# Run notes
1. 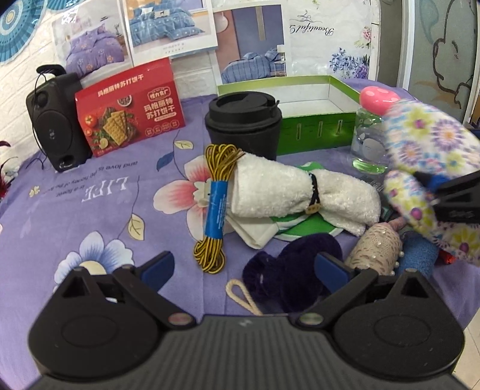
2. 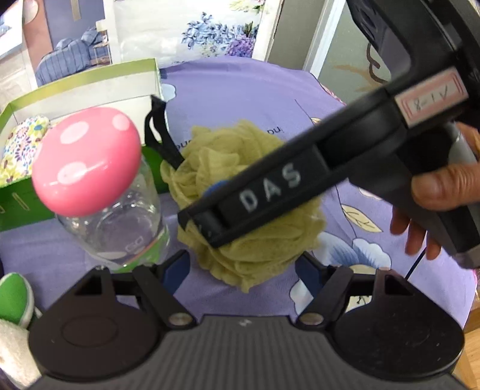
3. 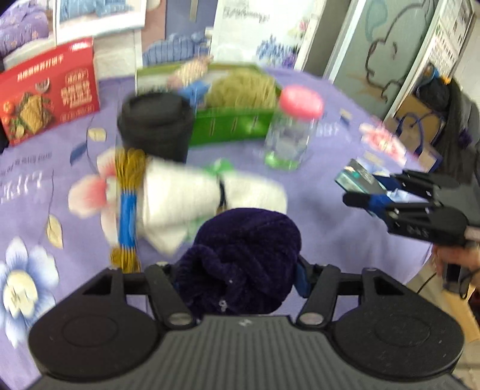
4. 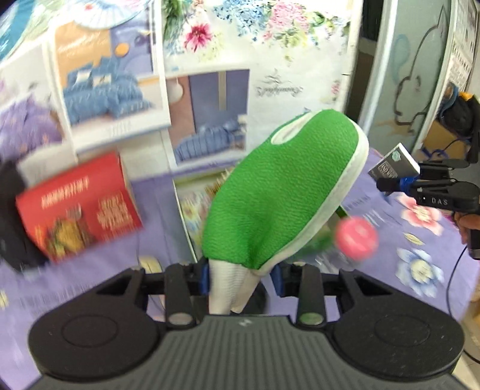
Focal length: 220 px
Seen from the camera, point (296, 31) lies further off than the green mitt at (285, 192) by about 0.283 metres.
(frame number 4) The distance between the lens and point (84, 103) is 0.297 metres.
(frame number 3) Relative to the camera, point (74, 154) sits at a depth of 0.279 metres.
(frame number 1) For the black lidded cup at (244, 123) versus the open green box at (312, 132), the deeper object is the open green box.
